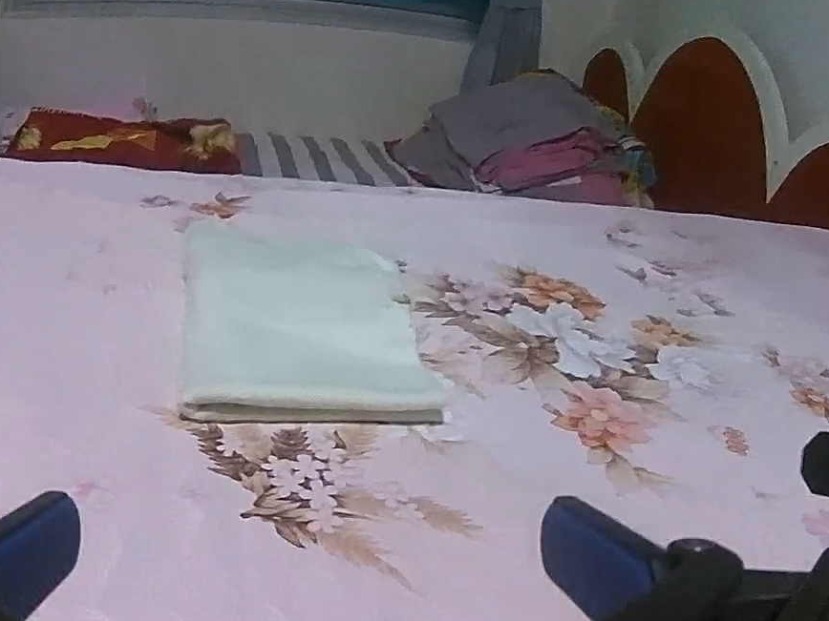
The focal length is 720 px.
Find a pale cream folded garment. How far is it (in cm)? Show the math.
Position in the image: (304, 334)
Edge pixels: (182, 319), (411, 325)
Size in pixels = sqrt((411 - 182)^2 + (325 - 319)^2) = 229 px
Physical size: about 17.0 cm
Depth = focal length * physical size / size in pixels = 720 * 17.0 / 229 = 53.4 cm
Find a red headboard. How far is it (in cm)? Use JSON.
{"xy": [704, 134], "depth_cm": 167.3}
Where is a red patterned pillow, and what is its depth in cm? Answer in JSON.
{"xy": [120, 137], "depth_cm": 168.3}
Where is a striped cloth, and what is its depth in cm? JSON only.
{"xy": [321, 155], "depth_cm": 209.8}
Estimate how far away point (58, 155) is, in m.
1.52
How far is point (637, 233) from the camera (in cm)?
94.9
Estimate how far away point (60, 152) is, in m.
1.54
